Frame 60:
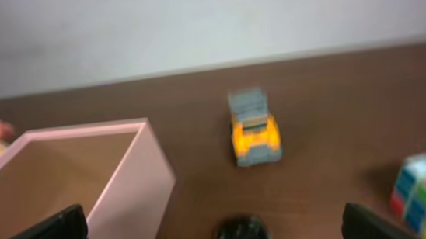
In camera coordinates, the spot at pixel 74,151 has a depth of 13.1 inches.
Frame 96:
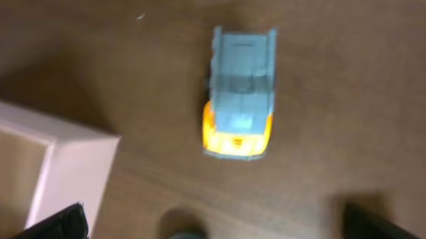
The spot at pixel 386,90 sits 10.1 inches from the camera.
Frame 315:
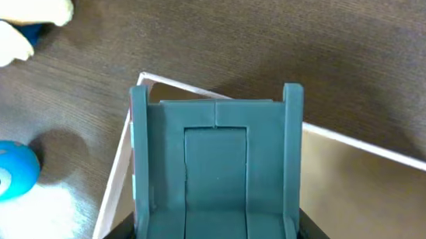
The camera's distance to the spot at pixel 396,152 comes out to 7.4 inches.
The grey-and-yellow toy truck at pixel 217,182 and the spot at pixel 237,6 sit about 7.1 inches from each other.
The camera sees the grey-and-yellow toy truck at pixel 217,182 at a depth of 3.1 inches.
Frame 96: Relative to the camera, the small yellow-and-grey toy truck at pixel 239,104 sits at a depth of 7.2 inches.
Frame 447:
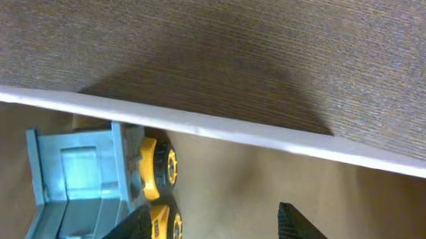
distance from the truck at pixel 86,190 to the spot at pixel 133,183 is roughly 0.8 inches
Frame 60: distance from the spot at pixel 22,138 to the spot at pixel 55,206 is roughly 4.1 inches
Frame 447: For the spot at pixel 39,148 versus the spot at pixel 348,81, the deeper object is the spot at pixel 348,81.
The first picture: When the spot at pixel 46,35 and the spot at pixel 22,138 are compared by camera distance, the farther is the spot at pixel 46,35.
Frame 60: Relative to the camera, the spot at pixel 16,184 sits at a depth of 11.9 inches.
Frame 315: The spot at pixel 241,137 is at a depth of 3.1 inches.
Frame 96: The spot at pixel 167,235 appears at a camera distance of 10.0 inches.
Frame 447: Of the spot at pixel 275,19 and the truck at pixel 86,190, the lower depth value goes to the truck at pixel 86,190.
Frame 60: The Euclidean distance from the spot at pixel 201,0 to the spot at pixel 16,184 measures 18.9 inches.
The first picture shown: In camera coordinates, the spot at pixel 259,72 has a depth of 21.7 inches.
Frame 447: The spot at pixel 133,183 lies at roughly 4.7 inches from the camera.
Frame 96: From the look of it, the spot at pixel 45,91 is 10.4 inches from the camera.
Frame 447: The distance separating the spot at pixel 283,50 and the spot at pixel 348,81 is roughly 1.9 inches.
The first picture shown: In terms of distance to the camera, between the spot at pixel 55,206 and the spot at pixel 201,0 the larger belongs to the spot at pixel 201,0.
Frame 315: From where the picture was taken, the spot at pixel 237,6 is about 8.5 inches away.
